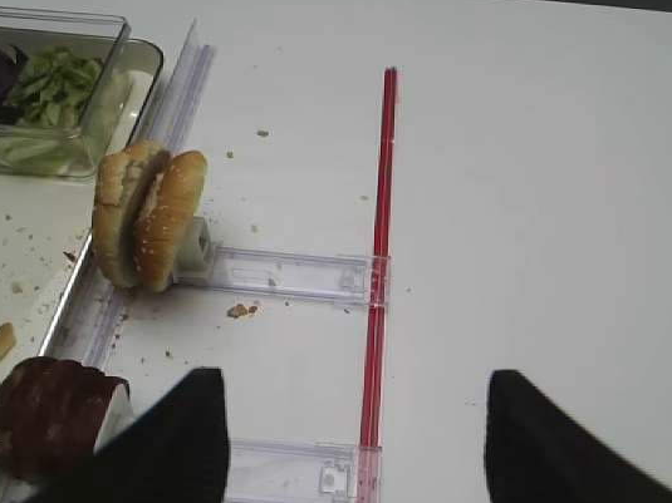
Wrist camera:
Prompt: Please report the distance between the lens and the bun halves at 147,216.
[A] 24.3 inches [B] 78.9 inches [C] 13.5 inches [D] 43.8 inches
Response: C

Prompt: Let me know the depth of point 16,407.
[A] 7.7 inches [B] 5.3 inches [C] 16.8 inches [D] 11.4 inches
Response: D

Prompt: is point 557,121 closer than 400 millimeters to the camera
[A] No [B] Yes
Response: A

